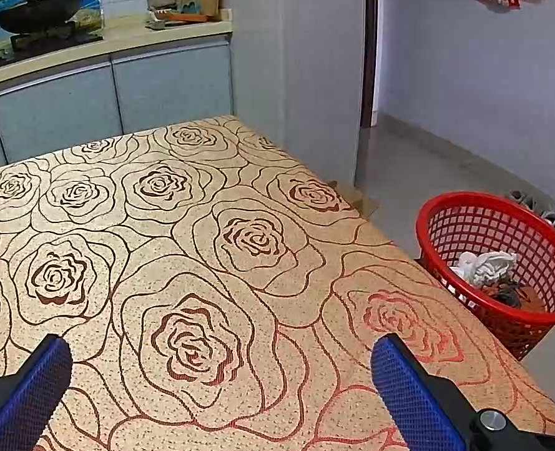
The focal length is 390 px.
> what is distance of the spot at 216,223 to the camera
35.5 centimetres
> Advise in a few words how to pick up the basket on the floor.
Grip its rim and keep it upright.
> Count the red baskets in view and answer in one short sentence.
There is one red basket.
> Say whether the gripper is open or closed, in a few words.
It is open.
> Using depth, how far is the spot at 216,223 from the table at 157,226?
5.6 centimetres
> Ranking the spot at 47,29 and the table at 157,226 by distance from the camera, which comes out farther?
the spot at 47,29
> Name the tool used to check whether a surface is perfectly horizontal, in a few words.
A spirit level.
